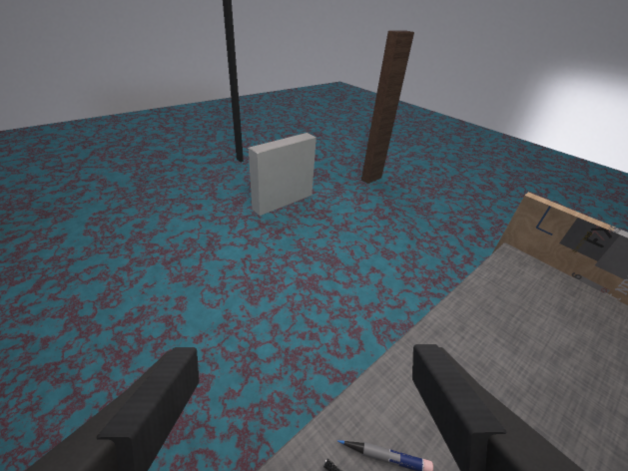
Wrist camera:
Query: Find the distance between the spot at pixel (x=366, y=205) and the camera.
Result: 2.5 m.
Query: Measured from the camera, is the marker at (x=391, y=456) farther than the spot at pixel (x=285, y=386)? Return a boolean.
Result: False
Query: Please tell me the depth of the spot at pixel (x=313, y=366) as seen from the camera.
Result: 1.4 m.
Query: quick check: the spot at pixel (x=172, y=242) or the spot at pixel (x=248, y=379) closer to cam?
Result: The spot at pixel (x=248, y=379).
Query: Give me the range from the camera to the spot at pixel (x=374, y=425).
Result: 0.4 m.
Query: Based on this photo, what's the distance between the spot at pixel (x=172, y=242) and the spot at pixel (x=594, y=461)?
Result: 2.1 m.
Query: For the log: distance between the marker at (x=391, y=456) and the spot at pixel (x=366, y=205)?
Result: 2.3 m.
